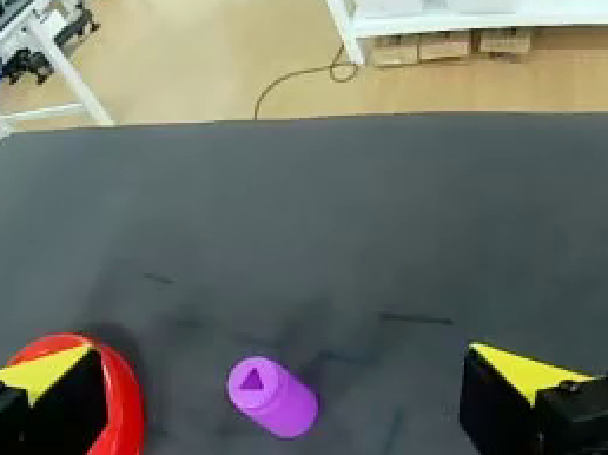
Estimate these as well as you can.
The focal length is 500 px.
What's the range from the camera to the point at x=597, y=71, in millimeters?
1259 mm

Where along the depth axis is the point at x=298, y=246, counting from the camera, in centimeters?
37.0 cm

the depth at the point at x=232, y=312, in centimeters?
35.5 cm

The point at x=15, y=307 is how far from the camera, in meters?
0.457 m

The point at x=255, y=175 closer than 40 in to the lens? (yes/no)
yes

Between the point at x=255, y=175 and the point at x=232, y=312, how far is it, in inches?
5.3 in

